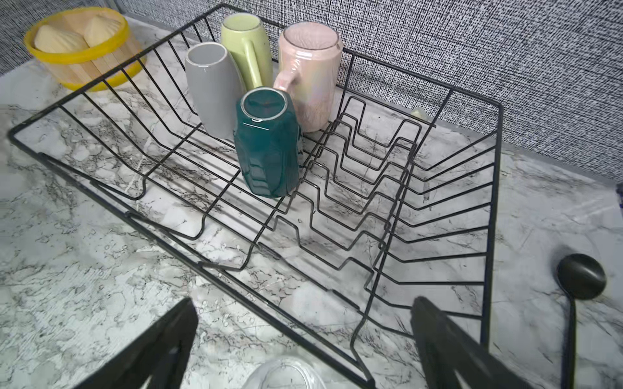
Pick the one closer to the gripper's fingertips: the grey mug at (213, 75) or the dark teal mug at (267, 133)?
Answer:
The dark teal mug
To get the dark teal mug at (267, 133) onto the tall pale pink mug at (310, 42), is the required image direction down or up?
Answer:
Up
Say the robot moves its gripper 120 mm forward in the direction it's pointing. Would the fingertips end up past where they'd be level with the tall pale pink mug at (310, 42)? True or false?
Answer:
False
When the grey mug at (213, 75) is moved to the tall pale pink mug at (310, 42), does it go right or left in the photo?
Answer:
Right
